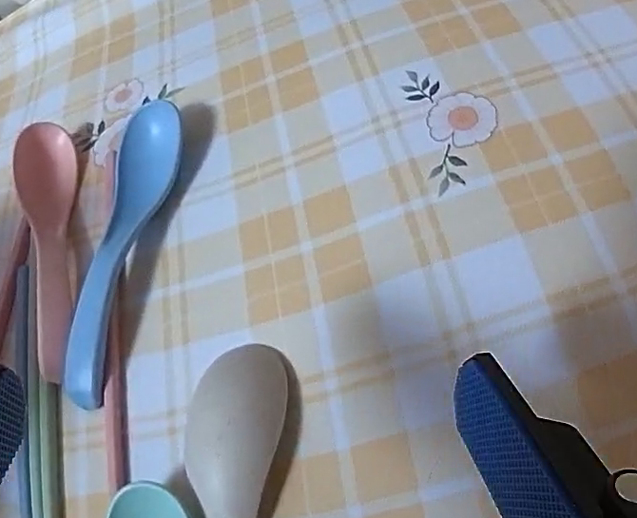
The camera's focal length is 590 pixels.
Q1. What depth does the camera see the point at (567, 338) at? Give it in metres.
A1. 0.182

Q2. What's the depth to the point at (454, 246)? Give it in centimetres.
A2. 21.1

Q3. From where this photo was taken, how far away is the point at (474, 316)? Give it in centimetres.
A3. 19.6

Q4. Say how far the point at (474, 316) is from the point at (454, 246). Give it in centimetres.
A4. 2.9

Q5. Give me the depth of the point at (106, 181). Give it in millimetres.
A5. 286

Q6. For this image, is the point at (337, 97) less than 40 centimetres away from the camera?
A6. Yes

